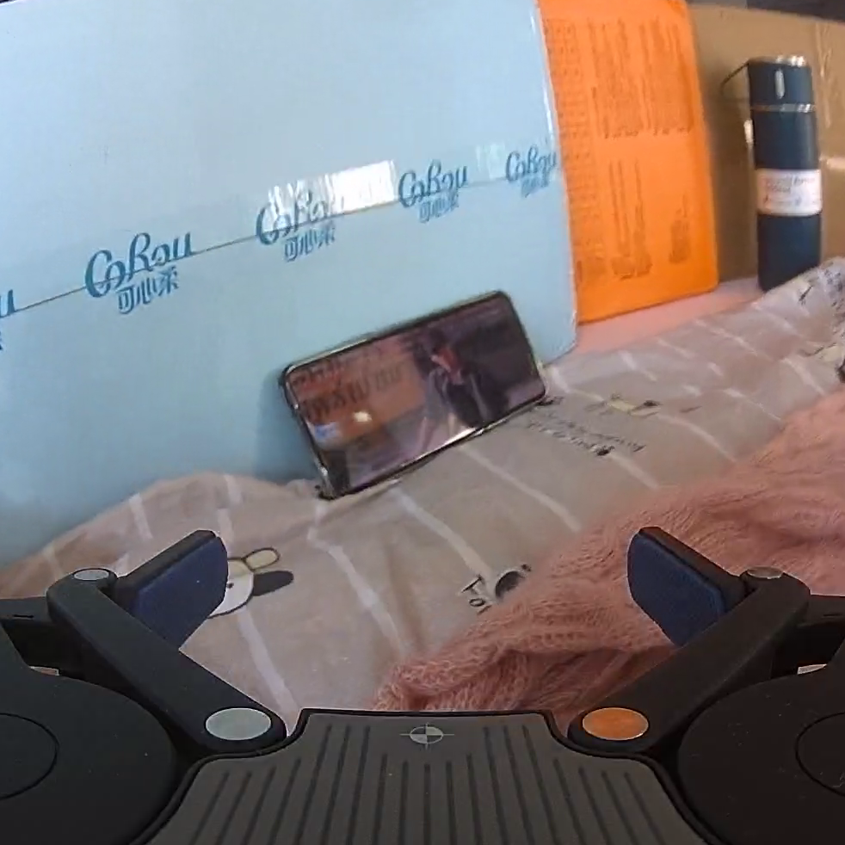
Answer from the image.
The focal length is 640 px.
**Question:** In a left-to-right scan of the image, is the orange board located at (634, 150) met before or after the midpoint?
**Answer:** after

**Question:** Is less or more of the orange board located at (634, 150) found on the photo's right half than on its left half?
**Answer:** more

